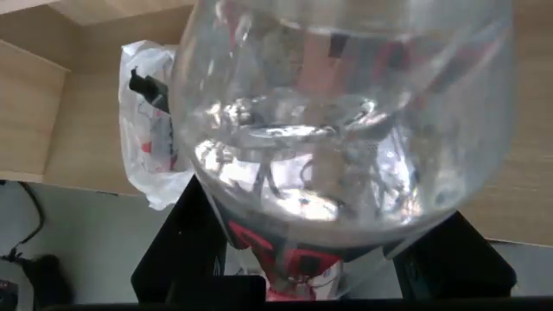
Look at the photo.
Looking through the camera, the surface at (174, 183) is about 51.7 cm away.
Between the surface at (539, 58) and the surface at (106, 210), the one that lies farther from the camera is the surface at (106, 210).
The depth of the surface at (531, 186) is 40.7 cm.
The distance from the surface at (60, 210) to the surface at (539, 58) is 197.8 cm.
From where the picture was taken, the surface at (126, 200) is about 138.8 cm away.
The photo places the surface at (60, 210) at a depth of 152.7 cm.
The distance from the camera to the surface at (153, 98) is 55.2 cm.
